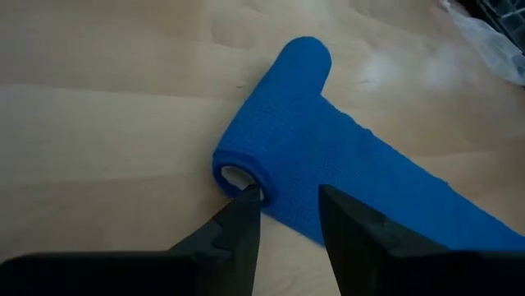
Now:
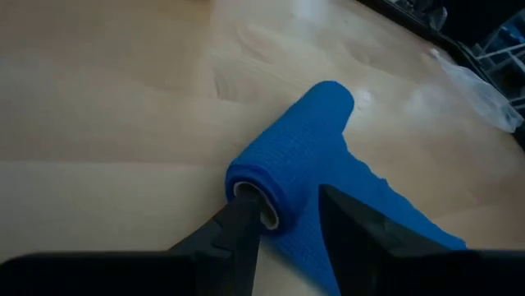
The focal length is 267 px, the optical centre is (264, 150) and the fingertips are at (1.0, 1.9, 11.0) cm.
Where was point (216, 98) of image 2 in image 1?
[212, 41]
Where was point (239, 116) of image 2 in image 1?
[234, 62]
